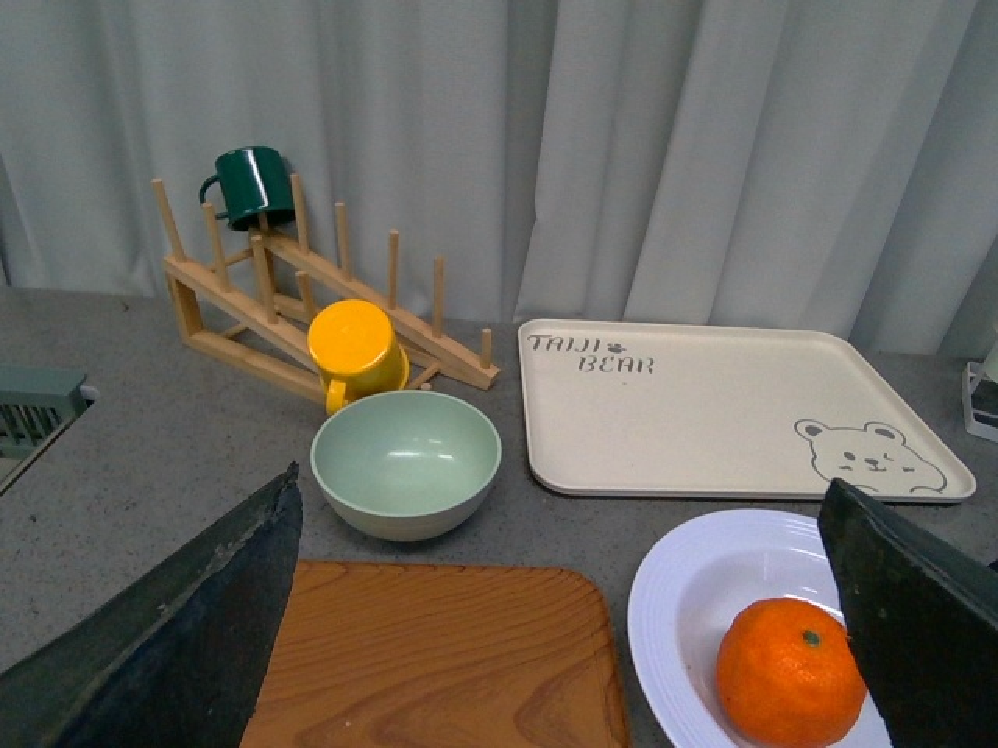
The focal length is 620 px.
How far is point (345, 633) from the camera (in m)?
0.370
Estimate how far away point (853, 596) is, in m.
0.089
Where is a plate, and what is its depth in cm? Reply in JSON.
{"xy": [686, 599], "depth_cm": 39.4}
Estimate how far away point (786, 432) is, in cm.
58.8
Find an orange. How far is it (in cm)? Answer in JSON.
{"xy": [788, 675], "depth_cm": 31.0}
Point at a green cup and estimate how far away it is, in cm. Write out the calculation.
Pixel: (251, 186)
Edge pixels: (198, 193), (289, 183)
Size in pixels = √((289 - 198)² + (193 - 183)²) = 92 px
Actual size ≈ 9.8 cm
Distance = focal length · actual size / size in pixels = 620 · 9.8 / 92 = 66.0 cm
